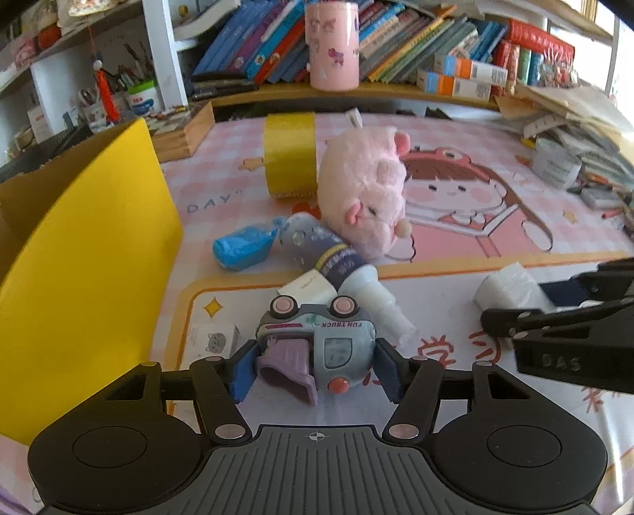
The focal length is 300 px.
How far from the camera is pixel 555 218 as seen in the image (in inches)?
10.15

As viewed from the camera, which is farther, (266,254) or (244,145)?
(244,145)

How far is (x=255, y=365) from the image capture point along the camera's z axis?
0.123m

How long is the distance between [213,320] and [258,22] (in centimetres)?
52.5

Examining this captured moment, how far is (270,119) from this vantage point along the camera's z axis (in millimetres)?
225

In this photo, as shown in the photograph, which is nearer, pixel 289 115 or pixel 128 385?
pixel 128 385

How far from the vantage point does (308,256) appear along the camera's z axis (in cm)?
19.2

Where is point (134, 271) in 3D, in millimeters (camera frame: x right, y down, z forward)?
(-118, -1, 164)

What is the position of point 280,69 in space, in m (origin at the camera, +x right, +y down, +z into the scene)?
(-0.072, -0.382, 0.457)

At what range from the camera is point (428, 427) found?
0.060 meters

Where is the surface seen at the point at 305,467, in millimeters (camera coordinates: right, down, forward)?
(-3, 39, 50)

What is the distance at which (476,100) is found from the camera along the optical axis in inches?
17.28

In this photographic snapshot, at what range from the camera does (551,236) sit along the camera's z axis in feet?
0.779

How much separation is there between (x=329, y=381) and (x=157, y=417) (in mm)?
80

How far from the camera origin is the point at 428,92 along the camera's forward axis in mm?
441

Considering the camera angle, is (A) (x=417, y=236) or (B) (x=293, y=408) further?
(A) (x=417, y=236)

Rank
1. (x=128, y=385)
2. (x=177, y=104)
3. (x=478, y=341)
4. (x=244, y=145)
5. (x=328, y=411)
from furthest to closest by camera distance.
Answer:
(x=177, y=104)
(x=244, y=145)
(x=478, y=341)
(x=328, y=411)
(x=128, y=385)

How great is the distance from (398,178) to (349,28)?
346 millimetres

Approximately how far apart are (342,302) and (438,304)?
0.090 m

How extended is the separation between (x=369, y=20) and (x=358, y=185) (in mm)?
437

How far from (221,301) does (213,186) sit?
0.163 meters

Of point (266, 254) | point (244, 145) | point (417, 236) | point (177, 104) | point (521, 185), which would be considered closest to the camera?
point (266, 254)

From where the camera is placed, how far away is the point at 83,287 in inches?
4.49
